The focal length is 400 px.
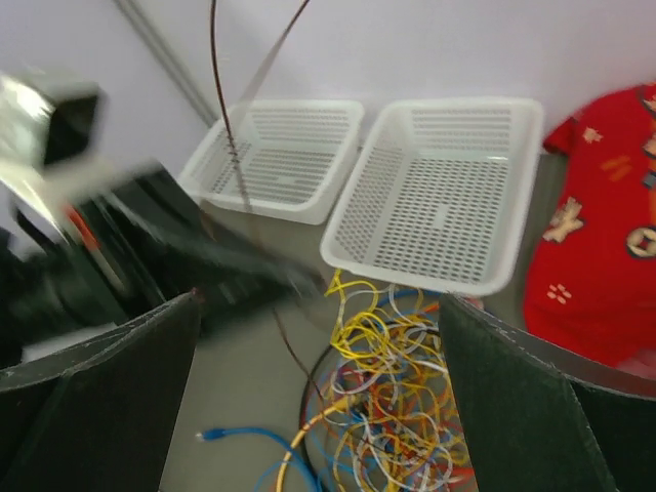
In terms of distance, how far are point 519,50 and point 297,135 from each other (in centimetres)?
46.2

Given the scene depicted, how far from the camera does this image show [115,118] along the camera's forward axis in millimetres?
798

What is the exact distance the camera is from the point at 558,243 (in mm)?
502

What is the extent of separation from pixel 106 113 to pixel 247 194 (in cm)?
31.4

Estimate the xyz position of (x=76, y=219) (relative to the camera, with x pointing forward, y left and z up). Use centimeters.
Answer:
(19.0, 12.0, 1.4)

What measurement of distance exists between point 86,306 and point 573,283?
1.641 feet

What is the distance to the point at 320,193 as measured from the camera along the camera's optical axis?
66.6 cm

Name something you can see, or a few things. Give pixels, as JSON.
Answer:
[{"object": "cables", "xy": [395, 411]}]

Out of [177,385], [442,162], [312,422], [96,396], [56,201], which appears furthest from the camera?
[442,162]

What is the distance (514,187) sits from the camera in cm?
60.6

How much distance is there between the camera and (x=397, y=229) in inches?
27.30

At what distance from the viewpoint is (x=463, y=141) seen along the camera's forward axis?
71.0cm

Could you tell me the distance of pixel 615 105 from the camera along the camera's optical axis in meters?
0.534

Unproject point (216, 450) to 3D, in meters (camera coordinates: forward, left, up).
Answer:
(0.598, 0.167, -0.302)

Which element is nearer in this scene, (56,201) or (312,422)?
(56,201)

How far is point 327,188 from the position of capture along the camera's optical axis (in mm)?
675

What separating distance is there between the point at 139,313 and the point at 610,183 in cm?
51.8

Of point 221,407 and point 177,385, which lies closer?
point 177,385
